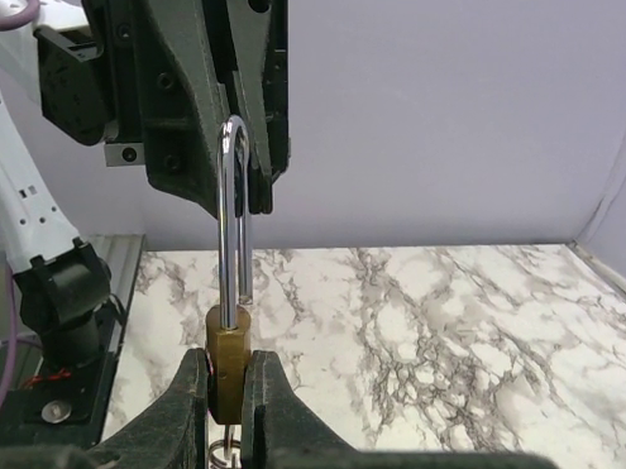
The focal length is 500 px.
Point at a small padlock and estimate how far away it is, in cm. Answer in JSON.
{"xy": [225, 322], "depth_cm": 12.8}
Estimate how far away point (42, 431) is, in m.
0.501
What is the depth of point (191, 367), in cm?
12.5
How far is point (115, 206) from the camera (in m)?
0.795
